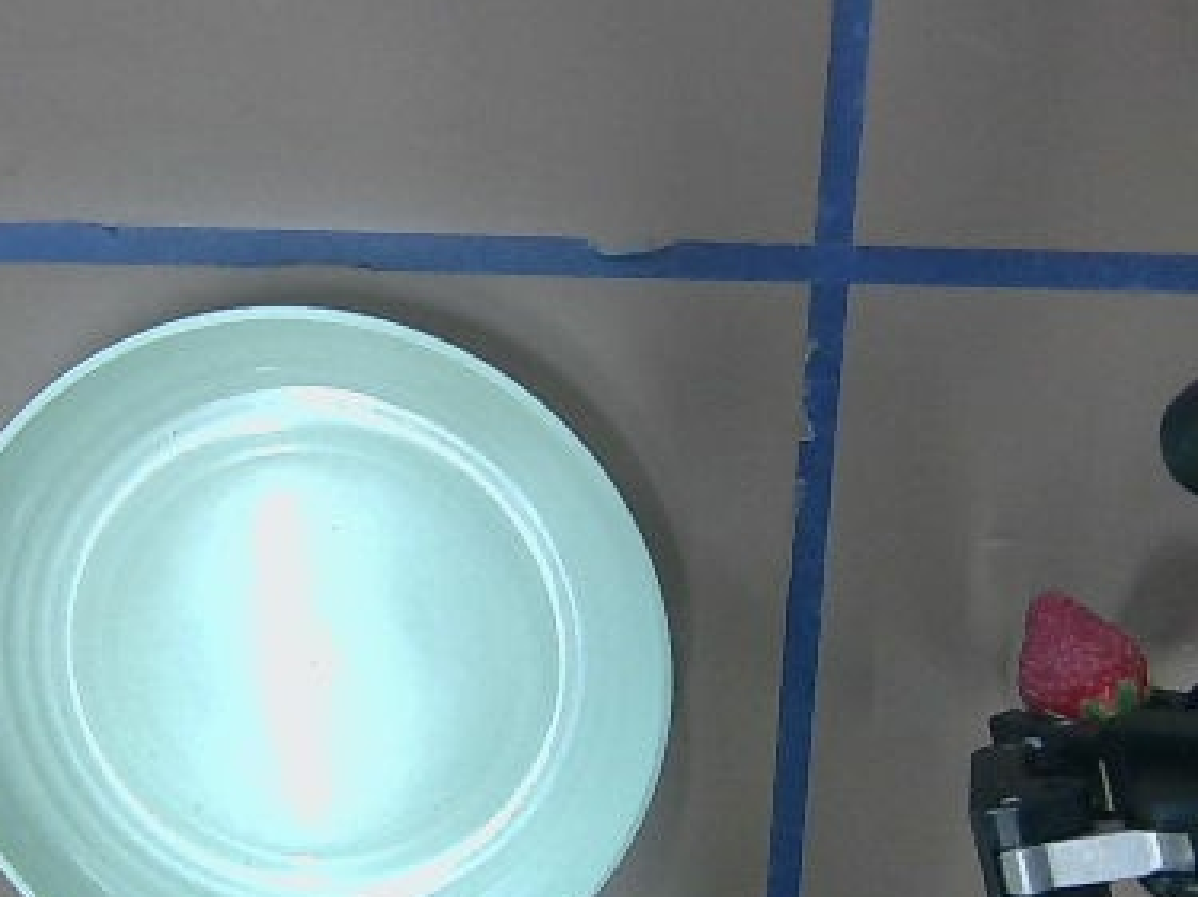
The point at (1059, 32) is 0.0 cm above the table.
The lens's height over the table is 39.9 cm.
